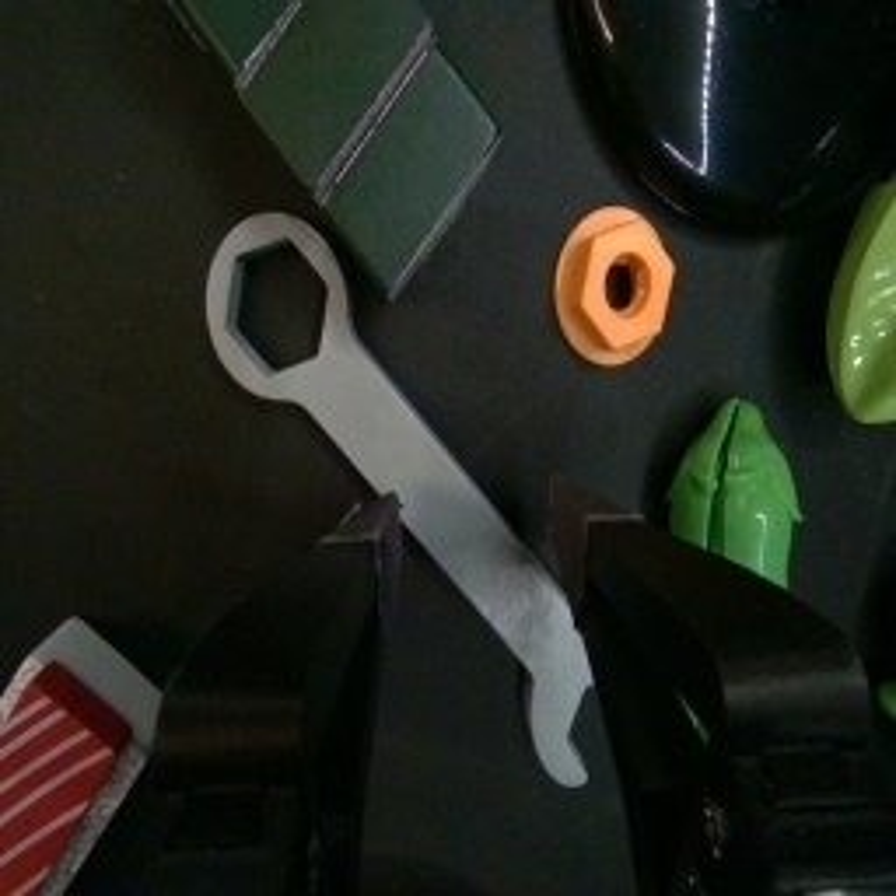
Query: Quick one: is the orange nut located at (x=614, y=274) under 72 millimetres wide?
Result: yes
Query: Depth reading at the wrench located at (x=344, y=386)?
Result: 158 millimetres
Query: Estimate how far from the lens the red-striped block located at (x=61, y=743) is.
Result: 135 millimetres
